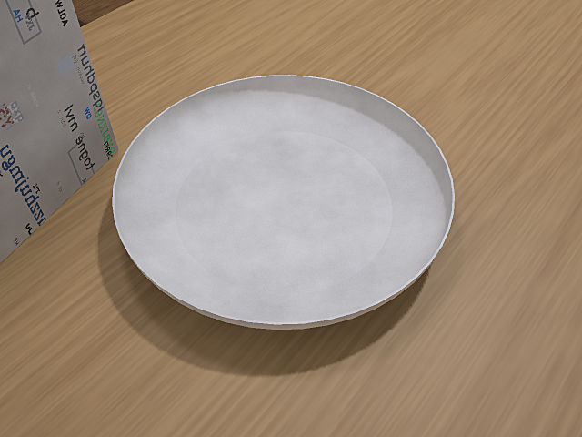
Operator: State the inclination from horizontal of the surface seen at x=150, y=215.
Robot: 24 degrees
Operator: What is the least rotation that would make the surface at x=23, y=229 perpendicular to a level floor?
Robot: 0 degrees
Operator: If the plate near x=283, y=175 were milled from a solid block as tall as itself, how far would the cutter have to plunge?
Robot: 3.1 centimeters
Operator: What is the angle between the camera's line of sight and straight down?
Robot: 40 degrees
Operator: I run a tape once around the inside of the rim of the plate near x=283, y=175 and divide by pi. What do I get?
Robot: 25.3 centimeters
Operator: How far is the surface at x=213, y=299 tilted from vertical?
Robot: 65 degrees
